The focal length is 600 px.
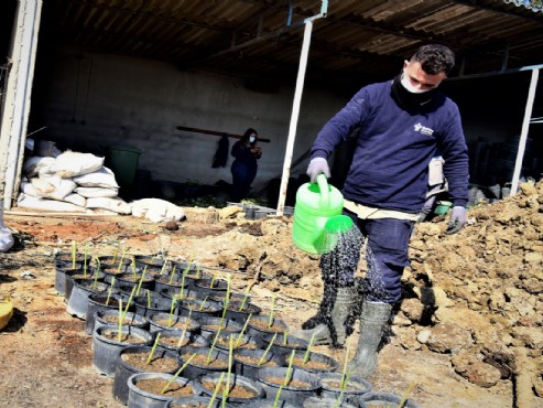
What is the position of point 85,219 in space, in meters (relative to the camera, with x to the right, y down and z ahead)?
(-2.32, 0.20, 7.36)

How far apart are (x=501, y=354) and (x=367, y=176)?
141 cm

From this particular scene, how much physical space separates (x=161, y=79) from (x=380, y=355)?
859 centimetres

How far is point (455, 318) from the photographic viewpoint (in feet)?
13.8

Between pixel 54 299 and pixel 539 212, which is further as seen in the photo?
pixel 539 212

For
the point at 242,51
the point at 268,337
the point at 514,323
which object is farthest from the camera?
the point at 242,51

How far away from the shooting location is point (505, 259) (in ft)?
16.4

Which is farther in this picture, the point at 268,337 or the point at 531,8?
the point at 531,8

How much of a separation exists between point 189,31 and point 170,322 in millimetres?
6913

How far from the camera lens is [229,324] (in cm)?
341

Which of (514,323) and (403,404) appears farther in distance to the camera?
(514,323)

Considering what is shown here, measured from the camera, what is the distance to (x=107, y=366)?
2.68m

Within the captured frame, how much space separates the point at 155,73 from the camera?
36.4 feet

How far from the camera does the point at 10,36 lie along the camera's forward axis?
9235mm

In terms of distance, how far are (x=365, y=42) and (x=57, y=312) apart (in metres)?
7.18

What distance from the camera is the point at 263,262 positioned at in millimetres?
5266

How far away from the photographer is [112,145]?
10857 mm

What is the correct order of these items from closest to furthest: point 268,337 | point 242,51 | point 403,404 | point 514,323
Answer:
point 403,404, point 268,337, point 514,323, point 242,51

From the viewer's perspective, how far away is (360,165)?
3258mm

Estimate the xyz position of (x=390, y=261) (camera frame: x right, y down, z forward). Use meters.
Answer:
(0.62, 0.30, 3.15)

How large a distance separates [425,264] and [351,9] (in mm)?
4030

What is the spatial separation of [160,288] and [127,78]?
762 cm

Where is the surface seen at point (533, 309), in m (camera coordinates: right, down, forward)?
(1.80, 0.72, 4.23)
